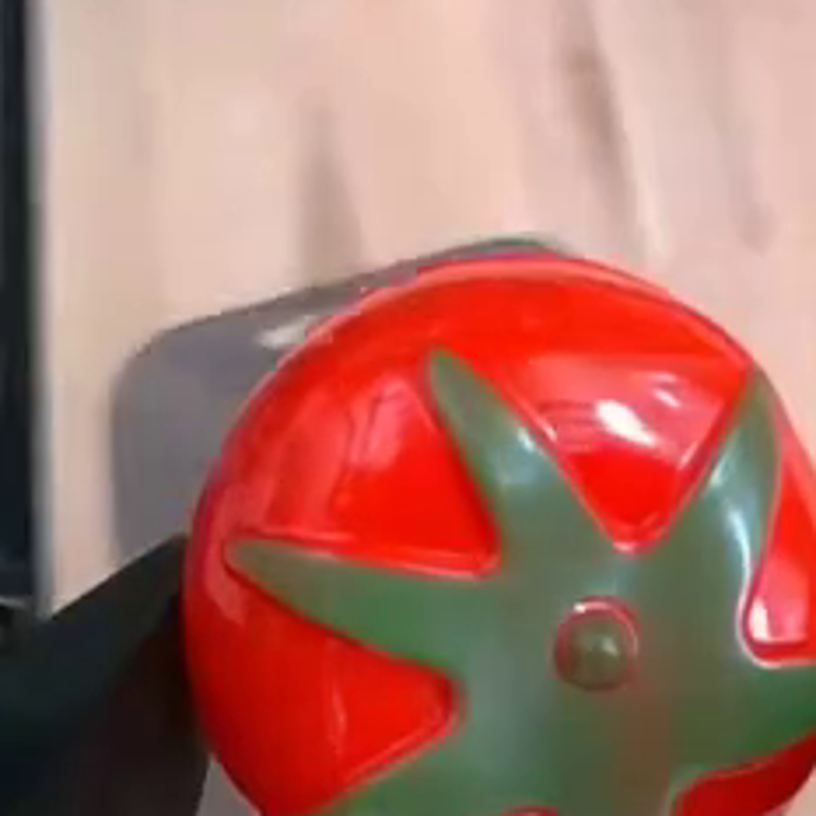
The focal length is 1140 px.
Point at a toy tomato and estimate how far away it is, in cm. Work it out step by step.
Location: (520, 593)
Endpoints: (219, 758), (803, 453)
Apparent span = √((803 − 219)² + (758 − 453)²) = 659 px
Physical span ≈ 4.8 cm
Distance from the camera = focal length × physical span ÷ apparent span = 1140 × 4.8 ÷ 659 = 8.3 cm
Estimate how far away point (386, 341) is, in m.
0.08
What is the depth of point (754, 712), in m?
0.08
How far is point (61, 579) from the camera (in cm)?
40.3
